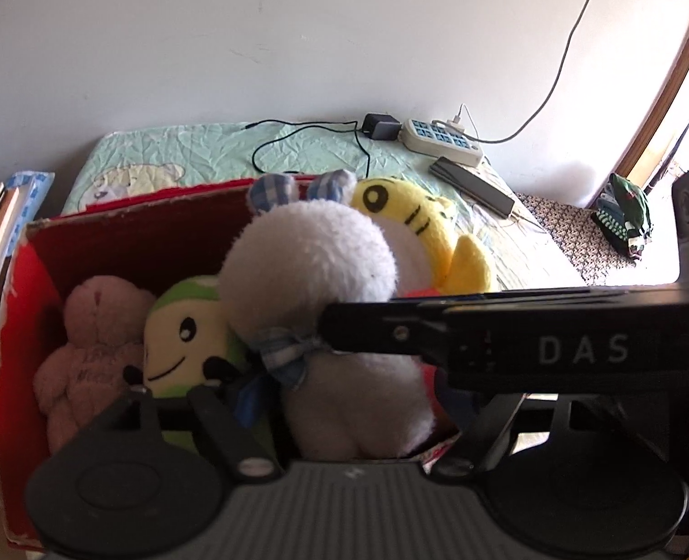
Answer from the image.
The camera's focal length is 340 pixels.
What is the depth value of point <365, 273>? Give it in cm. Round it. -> 13 cm
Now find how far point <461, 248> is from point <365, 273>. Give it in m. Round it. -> 0.08 m
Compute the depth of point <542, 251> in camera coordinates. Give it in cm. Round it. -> 50 cm
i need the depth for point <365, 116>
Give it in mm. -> 627 mm
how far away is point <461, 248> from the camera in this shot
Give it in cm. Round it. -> 18 cm
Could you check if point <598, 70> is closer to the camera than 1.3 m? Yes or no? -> Yes
